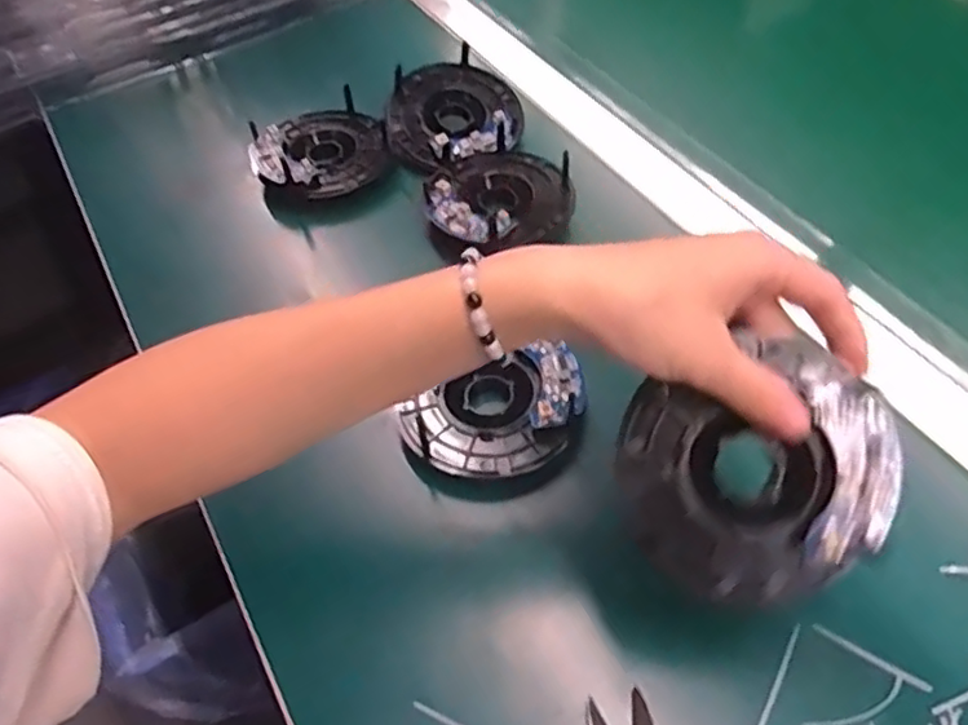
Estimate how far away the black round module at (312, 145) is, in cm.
53.6
